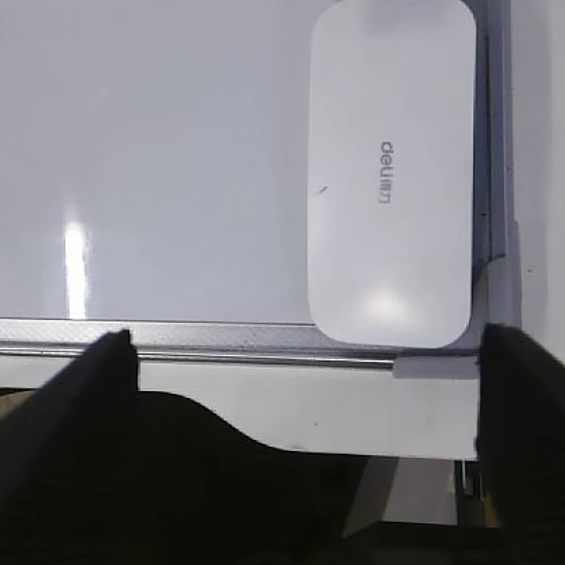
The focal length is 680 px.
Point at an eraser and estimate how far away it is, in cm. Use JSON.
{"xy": [394, 170], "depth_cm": 28.0}
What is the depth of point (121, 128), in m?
0.34
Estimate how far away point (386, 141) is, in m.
0.28
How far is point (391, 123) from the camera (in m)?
0.28
